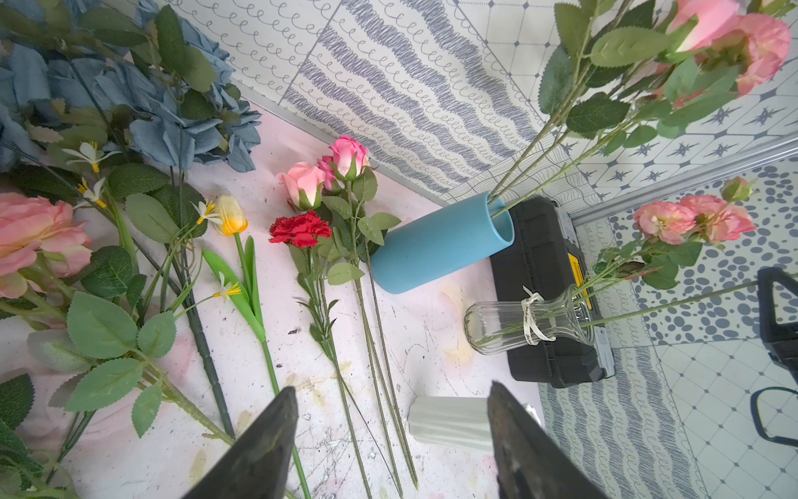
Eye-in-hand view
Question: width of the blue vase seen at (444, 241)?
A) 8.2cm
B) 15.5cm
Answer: A

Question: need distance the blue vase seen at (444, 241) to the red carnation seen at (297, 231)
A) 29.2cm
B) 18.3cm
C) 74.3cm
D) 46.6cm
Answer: B

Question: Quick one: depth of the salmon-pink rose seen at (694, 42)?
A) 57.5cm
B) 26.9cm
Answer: B

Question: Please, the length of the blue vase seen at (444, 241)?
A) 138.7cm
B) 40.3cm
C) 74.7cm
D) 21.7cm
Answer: D

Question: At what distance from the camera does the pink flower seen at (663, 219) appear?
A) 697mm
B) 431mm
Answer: B

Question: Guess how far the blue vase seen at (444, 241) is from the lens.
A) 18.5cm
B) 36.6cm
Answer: B

